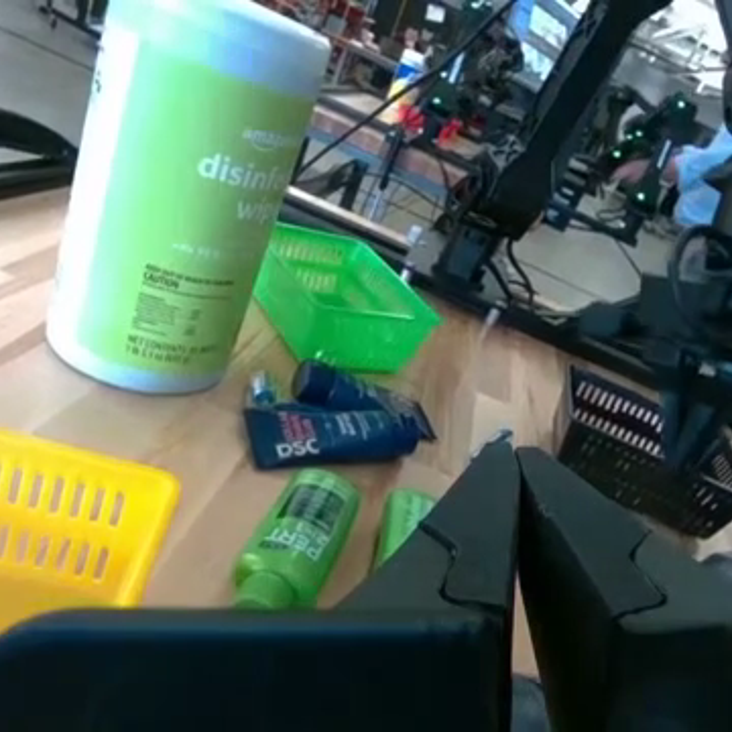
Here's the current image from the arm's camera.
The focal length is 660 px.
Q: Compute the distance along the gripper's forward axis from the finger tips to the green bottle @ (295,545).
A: 15.5 cm
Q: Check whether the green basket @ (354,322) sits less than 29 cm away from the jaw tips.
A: no
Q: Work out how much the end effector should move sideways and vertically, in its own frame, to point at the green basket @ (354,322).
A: left: 8.3 cm; down: 7.6 cm
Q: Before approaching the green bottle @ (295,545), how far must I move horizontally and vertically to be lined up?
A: left: 8.1 cm; down: 11.9 cm
